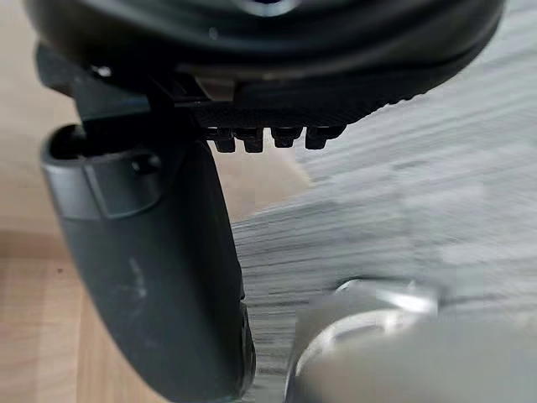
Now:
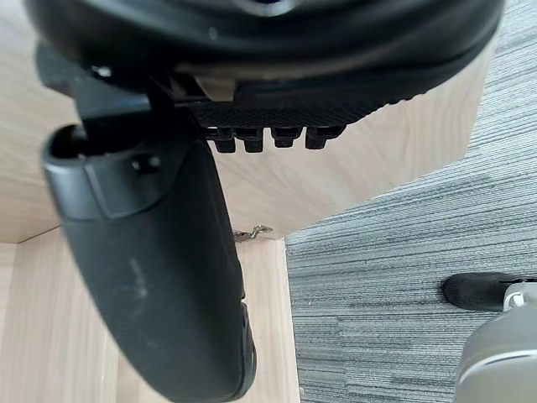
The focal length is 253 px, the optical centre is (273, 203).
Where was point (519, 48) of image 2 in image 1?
hidden
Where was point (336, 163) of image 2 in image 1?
hidden
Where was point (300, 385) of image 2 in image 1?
hidden
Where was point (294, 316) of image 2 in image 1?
hidden
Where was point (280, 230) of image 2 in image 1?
hidden
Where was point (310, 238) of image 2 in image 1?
hidden
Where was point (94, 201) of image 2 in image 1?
on the gripper
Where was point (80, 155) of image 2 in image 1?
on the gripper
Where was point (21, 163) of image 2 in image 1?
out of view
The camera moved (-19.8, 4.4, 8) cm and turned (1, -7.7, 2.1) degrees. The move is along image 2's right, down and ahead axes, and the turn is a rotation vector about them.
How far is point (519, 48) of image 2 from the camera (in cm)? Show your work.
Match in image 1: hidden, so can't triangulate
Depth by eye: about 53.9 cm
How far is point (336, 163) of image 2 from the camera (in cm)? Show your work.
Match in image 1: hidden, so can't triangulate
Depth by eye: about 35.1 cm
